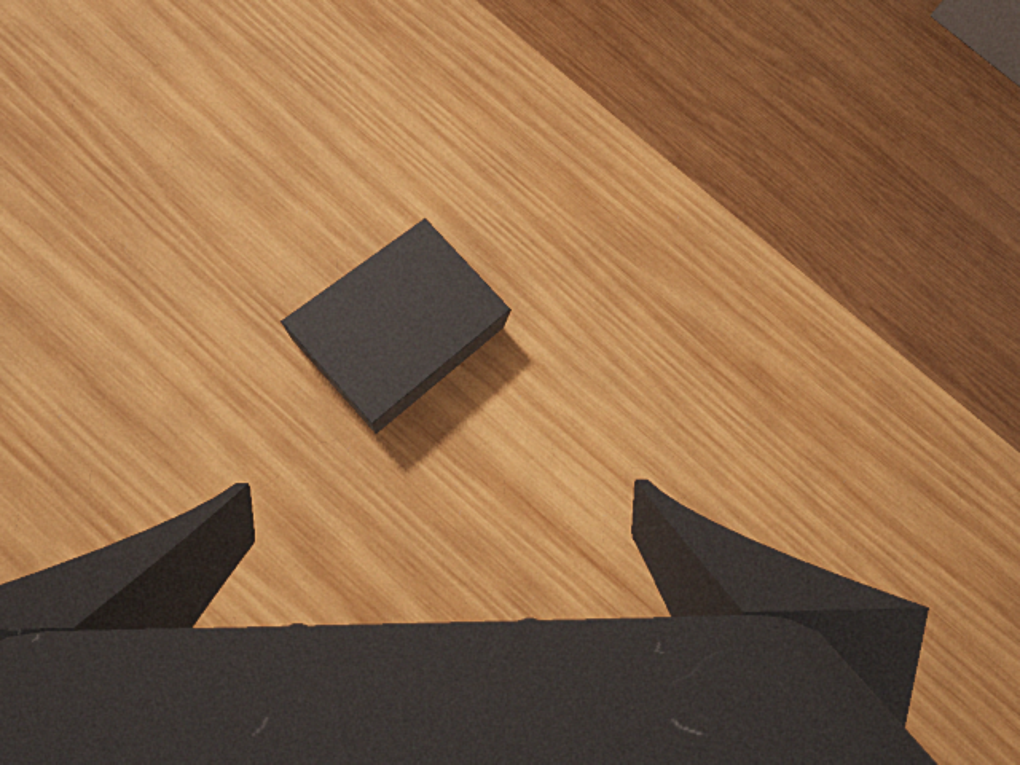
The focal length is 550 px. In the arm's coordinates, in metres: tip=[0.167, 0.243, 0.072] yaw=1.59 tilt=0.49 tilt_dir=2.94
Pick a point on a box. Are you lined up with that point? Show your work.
Box: at (397, 324)
Going straight down, the gripper lands at: (433, 518)
Error right in the picture ≈ -0.019 m
Error up in the picture ≈ 0.091 m
Picture right, in the arm's axes = (cos(yaw), sin(yaw)) = (cos(1.59), sin(1.59)) = (-0.019, 1.000)
Picture up, in the arm's axes = (-sin(yaw), cos(yaw)) = (-1.000, -0.019)
Move = error right × picture right + error up × picture up = -0.019 × (-0.019, 1.000) + 0.091 × (-1.000, -0.019) = (-0.091, -0.021) m
New position = tip + move = (0.167, 0.243) + (-0.091, -0.021) = (0.076, 0.222) m
Distance to move = √((-0.091)² + (-0.021)²) = 0.093 m
Lined up (within 0.02 m)? 0.093 ≥ 0.02, so no
